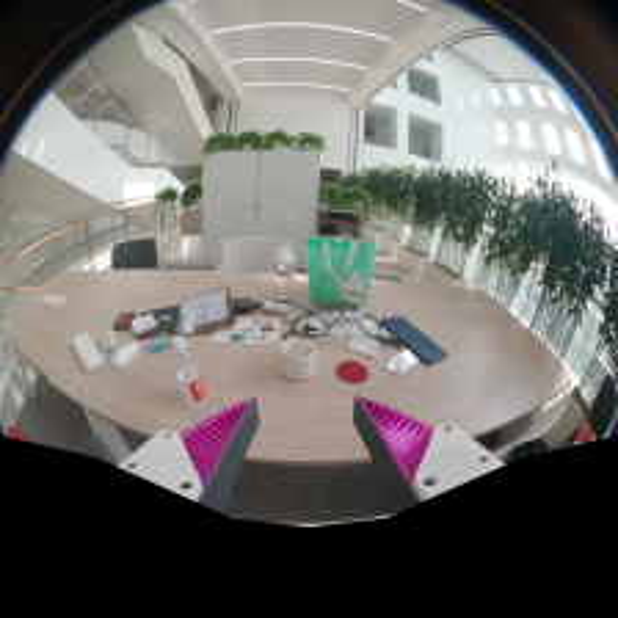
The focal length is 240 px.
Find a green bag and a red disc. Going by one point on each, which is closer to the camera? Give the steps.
Green bag: at (340, 268), depth ≈ 90.3 cm
Red disc: at (351, 371), depth ≈ 63.6 cm
Compare the depths: 63.6 < 90.3
Closer to the camera: red disc
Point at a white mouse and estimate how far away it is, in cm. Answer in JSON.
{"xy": [125, 351], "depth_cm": 54.0}
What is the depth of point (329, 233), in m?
3.435
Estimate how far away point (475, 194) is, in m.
2.133
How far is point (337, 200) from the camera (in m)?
3.006
